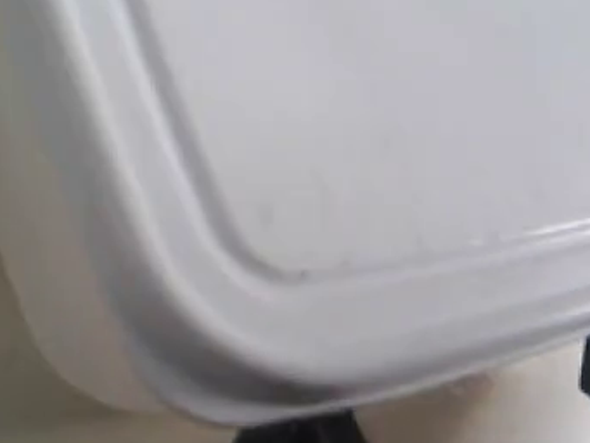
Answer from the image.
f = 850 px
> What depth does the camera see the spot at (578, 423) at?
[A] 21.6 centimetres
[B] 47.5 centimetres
[A]
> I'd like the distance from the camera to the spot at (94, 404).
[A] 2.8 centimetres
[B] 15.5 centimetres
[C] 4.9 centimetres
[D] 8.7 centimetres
[B]
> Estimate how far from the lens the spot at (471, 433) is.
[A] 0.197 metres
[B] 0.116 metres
[A]
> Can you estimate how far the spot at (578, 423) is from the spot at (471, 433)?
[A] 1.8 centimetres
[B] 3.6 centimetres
[B]
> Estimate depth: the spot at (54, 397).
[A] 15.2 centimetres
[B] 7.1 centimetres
[A]
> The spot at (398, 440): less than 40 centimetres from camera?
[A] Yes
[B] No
[A]
